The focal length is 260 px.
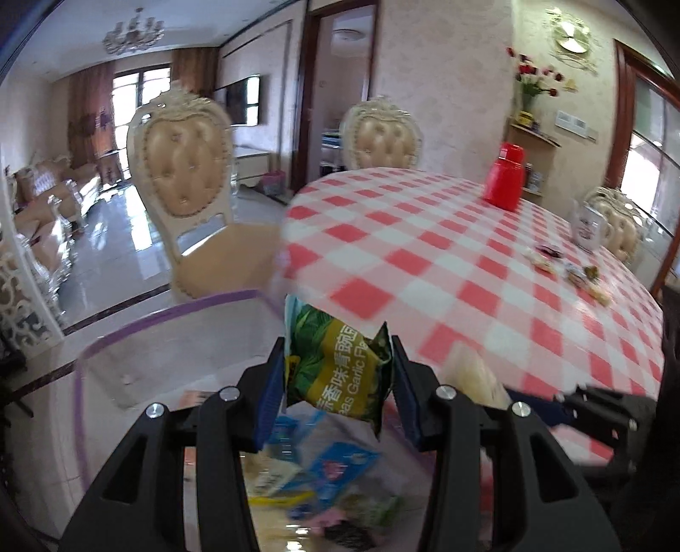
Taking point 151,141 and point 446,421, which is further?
point 151,141

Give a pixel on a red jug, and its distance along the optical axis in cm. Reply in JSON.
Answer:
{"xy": [506, 181], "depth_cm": 69.8}

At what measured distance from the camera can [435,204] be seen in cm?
62.9

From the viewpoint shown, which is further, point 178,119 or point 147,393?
point 178,119

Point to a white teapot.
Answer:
(589, 224)

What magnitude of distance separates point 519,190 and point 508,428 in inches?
36.74

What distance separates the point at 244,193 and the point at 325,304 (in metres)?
3.057

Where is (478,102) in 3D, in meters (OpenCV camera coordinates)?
(0.820, -1.041, 1.114)

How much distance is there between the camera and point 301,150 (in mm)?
2534

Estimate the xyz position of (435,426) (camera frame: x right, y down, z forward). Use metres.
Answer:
(0.029, 0.044, 0.066)

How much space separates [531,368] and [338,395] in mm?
237

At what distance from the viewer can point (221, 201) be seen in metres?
1.008

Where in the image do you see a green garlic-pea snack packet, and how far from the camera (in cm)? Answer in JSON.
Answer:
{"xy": [335, 369], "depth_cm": 10.4}

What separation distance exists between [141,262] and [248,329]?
191.3 centimetres

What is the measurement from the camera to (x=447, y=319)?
268 millimetres

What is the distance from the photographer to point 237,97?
9.648 feet

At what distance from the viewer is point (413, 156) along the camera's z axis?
4.674 ft

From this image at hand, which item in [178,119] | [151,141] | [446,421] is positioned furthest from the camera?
[178,119]

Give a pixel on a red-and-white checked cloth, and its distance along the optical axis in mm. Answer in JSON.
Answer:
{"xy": [468, 263], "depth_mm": 382}

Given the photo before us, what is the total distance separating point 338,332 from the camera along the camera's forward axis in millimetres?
107

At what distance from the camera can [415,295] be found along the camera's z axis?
299mm
